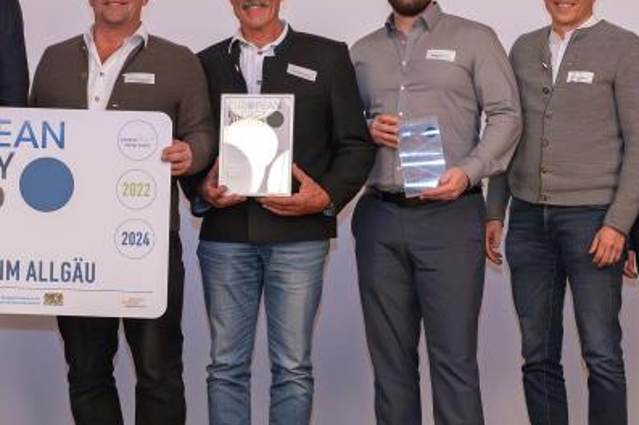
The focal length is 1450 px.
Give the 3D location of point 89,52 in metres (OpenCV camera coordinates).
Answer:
(-0.66, -0.46, 4.18)

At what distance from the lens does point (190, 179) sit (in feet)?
13.8

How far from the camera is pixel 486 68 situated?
423 cm

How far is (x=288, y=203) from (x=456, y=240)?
51cm

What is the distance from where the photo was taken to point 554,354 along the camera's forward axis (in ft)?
14.8

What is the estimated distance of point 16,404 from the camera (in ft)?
18.1

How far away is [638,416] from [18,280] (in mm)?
2630

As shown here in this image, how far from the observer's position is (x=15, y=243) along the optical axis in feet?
13.4

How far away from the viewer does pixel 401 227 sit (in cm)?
419

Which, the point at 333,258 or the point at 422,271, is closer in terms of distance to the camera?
the point at 422,271

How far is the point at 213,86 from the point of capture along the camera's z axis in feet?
13.8

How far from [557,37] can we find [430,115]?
497 millimetres

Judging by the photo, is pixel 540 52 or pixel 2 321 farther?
pixel 2 321

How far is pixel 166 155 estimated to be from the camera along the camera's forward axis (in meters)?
4.06

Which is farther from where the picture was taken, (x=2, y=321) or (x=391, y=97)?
(x=2, y=321)

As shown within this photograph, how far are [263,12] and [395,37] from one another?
43 cm

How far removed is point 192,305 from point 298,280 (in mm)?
1546

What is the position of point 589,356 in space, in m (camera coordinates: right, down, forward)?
(0.81, 0.43, 4.35)

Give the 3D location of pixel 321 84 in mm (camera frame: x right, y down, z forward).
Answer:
(4, -360, 4131)

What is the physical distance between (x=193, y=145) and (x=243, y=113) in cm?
17

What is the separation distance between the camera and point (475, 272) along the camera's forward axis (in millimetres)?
4225
